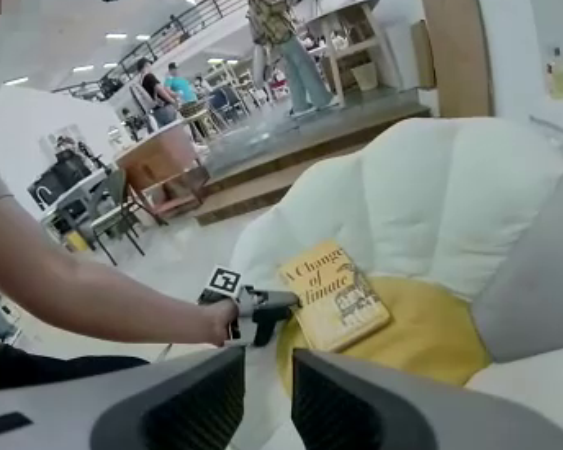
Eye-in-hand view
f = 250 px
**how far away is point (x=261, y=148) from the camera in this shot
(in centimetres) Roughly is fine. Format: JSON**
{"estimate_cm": 212}

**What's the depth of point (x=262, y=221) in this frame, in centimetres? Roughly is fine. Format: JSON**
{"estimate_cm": 71}

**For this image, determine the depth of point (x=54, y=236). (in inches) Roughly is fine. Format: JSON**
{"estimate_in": 120}

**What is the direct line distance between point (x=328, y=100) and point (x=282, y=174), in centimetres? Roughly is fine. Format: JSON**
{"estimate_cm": 112}

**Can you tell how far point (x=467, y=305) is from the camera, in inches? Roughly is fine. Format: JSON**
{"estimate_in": 16}

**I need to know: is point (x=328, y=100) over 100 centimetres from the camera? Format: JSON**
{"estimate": true}

